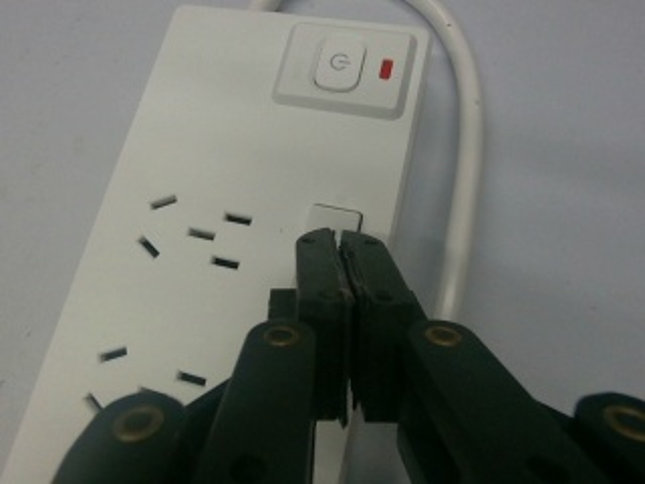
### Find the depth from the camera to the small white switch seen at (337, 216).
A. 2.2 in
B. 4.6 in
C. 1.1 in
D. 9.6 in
B

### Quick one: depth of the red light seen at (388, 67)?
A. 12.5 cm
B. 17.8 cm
A

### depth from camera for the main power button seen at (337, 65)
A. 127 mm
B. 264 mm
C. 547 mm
A

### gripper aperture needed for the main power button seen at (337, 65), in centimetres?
1.3 cm

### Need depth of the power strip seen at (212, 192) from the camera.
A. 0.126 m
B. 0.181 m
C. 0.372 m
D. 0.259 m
A

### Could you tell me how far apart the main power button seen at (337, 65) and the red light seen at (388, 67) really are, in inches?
0.6 in

